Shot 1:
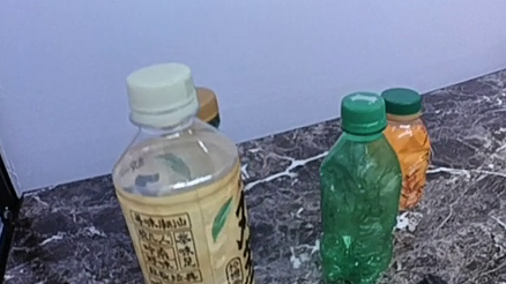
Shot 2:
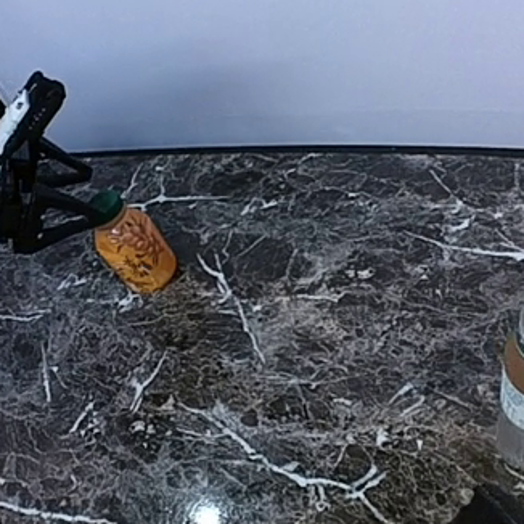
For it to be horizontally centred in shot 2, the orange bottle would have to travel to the right.
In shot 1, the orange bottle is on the right.
